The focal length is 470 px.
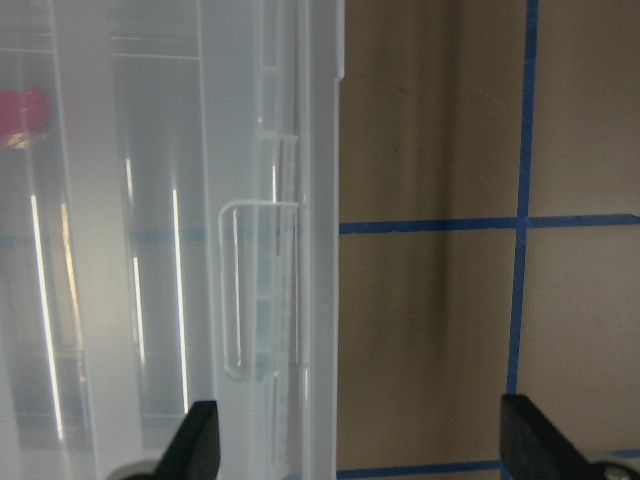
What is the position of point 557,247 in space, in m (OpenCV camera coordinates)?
(0.213, 0.007, 0.421)

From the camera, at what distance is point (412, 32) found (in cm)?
38.0

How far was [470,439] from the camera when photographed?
45.0 cm

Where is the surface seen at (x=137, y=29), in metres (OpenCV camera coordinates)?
(-0.141, -0.161, 0.355)

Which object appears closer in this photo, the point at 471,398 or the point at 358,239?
the point at 358,239

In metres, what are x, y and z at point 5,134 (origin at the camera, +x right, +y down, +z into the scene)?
(-0.242, -0.081, 0.353)

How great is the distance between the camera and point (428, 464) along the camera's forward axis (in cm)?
45.2

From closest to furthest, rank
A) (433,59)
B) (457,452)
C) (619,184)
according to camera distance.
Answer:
1. (433,59)
2. (619,184)
3. (457,452)

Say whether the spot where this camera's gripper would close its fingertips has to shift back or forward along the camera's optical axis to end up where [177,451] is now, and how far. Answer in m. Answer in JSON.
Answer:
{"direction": "back", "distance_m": 0.045}

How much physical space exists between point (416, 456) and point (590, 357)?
0.191m

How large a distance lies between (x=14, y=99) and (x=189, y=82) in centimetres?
13.0

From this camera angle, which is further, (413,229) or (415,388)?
(415,388)

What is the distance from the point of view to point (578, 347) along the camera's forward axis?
0.440 m

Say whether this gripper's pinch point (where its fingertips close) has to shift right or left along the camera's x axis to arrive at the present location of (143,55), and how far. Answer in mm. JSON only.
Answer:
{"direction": "left", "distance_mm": 150}

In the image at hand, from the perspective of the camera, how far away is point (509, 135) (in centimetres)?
40.0

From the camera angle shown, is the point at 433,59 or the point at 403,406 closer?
the point at 433,59

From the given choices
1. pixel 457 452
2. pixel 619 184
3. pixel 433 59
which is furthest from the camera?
pixel 457 452

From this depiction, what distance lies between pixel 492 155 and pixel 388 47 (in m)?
0.127

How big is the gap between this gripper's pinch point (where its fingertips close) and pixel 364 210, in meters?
0.258

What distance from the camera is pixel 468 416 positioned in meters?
0.446

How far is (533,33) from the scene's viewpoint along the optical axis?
0.386 metres

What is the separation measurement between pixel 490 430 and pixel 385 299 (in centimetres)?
17.1

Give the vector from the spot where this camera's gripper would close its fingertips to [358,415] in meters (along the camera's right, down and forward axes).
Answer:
(0.022, 0.107, 0.277)

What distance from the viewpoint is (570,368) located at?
0.443m

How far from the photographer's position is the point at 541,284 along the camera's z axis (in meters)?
0.426

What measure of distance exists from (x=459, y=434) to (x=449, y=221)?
0.209 meters

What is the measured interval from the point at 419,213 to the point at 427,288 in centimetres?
6.9
